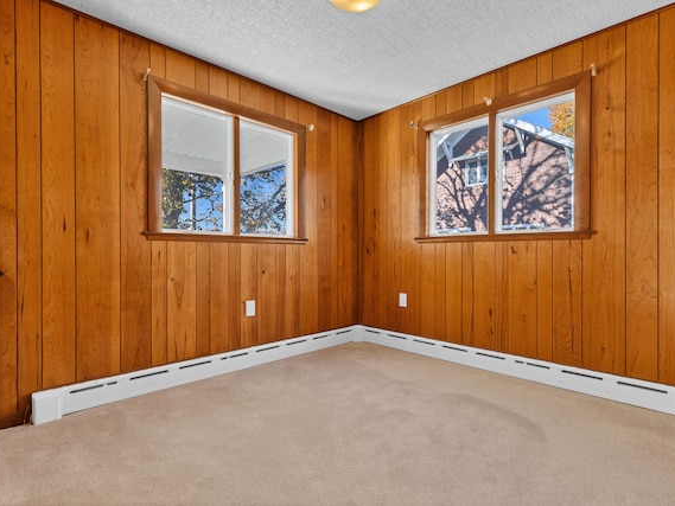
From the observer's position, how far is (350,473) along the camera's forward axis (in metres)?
1.49

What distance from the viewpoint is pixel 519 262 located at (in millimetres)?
2692

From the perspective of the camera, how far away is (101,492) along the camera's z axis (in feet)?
4.61

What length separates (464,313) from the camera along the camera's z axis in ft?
9.84

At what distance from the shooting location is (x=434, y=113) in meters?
3.21

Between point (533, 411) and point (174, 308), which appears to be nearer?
point (533, 411)

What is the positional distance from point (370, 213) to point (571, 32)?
2.08 meters

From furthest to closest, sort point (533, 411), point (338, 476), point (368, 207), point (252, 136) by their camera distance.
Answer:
point (368, 207), point (252, 136), point (533, 411), point (338, 476)

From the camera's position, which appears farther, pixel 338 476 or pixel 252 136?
pixel 252 136

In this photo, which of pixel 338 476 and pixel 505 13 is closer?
pixel 338 476

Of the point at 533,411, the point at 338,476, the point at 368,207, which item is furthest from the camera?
the point at 368,207

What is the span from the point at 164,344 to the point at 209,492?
134 centimetres

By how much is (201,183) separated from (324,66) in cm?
122

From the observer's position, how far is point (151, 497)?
1372mm

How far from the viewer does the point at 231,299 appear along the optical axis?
2.88m

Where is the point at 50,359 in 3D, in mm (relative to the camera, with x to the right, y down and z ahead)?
(-1555, 579, 2093)

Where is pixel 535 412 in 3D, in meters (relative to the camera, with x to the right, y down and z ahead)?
(1.08, 0.87, 2.03)

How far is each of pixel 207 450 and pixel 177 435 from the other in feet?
0.79

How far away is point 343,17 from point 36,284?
224 centimetres

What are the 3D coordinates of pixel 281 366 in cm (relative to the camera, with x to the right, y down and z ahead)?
(-43, 88, 292)

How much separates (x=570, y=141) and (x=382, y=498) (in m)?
2.42

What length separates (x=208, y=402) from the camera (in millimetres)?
2234

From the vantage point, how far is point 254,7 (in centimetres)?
211
